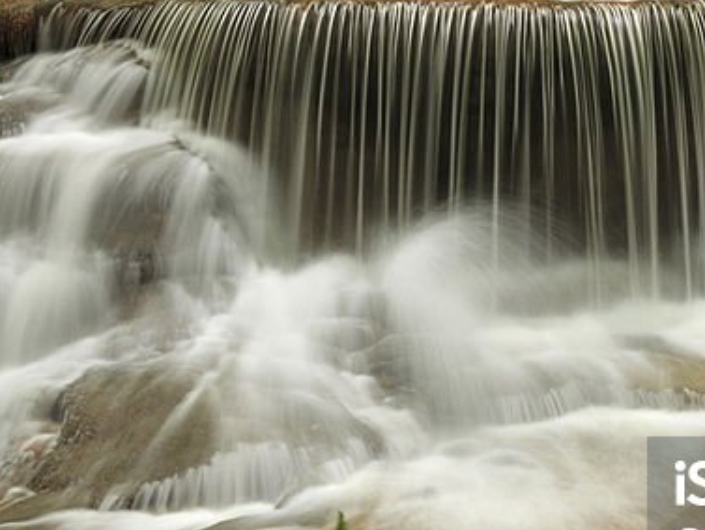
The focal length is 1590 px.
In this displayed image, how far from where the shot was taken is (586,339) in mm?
7115

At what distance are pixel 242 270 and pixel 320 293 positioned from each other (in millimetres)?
397

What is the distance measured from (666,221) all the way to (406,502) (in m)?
2.80

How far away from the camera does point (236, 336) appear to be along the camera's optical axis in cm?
689

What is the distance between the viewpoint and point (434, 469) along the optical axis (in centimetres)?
599

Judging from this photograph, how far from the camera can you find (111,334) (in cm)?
703

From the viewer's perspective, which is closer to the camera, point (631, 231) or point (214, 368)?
point (214, 368)

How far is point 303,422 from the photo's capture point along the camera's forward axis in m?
6.23

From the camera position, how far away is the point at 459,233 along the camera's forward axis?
7.61 m

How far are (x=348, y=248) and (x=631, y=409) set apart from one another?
1.77 metres

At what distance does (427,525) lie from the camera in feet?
18.0

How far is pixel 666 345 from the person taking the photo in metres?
7.01

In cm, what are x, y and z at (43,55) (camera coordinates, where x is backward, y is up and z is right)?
(-869, 112, -164)

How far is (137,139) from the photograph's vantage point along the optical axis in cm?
786

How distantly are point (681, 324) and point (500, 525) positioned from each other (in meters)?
2.24

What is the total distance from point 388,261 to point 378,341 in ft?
2.43

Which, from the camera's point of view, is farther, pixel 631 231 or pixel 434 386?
pixel 631 231

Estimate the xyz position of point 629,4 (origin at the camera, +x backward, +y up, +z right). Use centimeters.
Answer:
(-784, 129, 137)

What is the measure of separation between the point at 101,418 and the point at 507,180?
2457 millimetres

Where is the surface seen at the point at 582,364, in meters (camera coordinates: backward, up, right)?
(-6.71, -0.42, 0.98)

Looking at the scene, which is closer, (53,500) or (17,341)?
(53,500)
